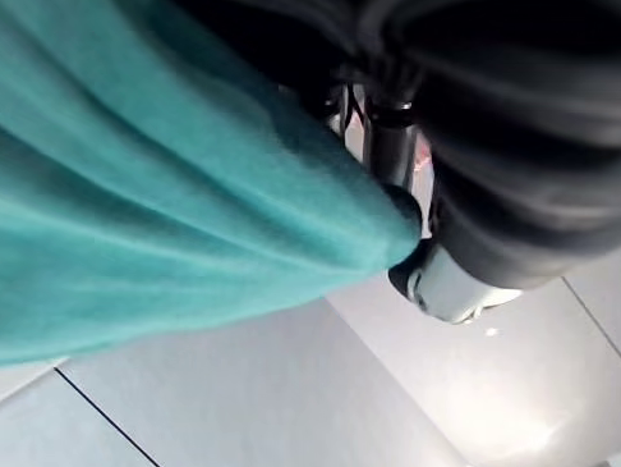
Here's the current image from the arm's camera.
(1) what depth is the spot at pixel (180,62) at
Solution: 57mm.
(2) How far off is the spot at pixel (479,275) from whoever took this picture?
Solution: 78mm.
(3) Of the spot at pixel (122,389) and the spot at pixel (330,113), is the latter farther from the camera? (Y/N)
Solution: N.
(4) Which has the larger distance to the camera, the spot at pixel (293,364) or the spot at pixel (59,366)?
Solution: The spot at pixel (293,364).
(5) How far into the scene is the spot at pixel (352,406), counting from the camera?
Solution: 1056mm.
